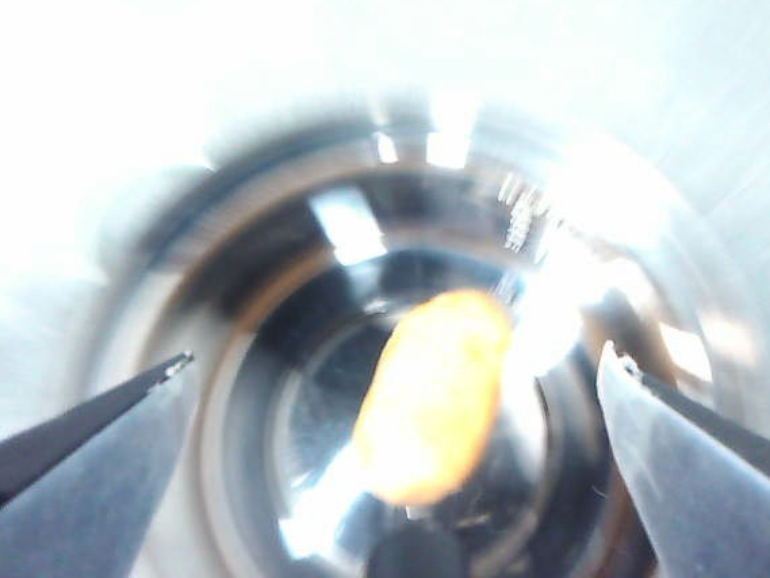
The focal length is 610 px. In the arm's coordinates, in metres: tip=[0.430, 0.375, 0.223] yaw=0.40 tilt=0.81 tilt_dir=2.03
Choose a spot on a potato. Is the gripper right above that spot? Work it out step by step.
Potato: at (431, 402)
Spot straight below the gripper: (422, 438)
Gap right in the picture ≈ 0.004 m
Gap up in the picture ≈ 0.014 m
Picture right, in the arm's axes = (cos(yaw), sin(yaw)) = (cos(0.40), sin(0.40)) = (0.921, 0.389)
Picture up, in the arm's axes = (-sin(yaw), cos(yaw)) = (-0.389, 0.921)
Move = gap right × picture right + gap up × picture up = 0.004 × (0.921, 0.389) + 0.014 × (-0.389, 0.921) = (-0.002, 0.014) m
New position = tip + move = (0.430, 0.375) + (-0.002, 0.014) = (0.428, 0.389) m
Length of the move = √((-0.002)² + 0.014²) = 0.014 m
Lined up (within 0.02 m)? 0.014 < 0.02, so yes
